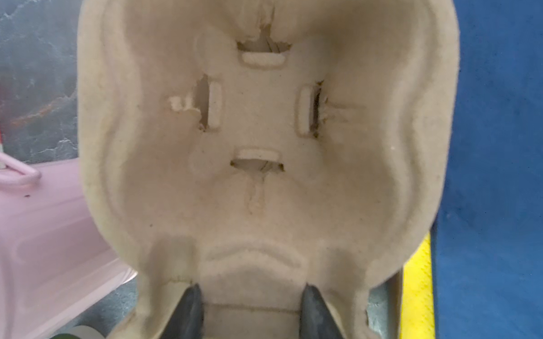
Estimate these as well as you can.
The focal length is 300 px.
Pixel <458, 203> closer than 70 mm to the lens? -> No
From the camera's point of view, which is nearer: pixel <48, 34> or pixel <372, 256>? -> Looking at pixel <48, 34> and pixel <372, 256>, the camera sits closer to pixel <372, 256>.
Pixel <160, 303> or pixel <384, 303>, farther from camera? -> Of pixel <160, 303> and pixel <384, 303>, the more remote from the camera is pixel <384, 303>.
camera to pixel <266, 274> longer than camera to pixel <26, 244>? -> No
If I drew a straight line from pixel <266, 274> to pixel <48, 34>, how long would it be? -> The straight-line distance between pixel <266, 274> and pixel <48, 34> is 253 mm.
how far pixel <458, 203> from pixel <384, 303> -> Pixel <458, 203> and pixel <384, 303> are 47 mm apart.
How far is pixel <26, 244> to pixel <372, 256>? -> Between pixel <26, 244> and pixel <372, 256>, the distance is 143 mm.
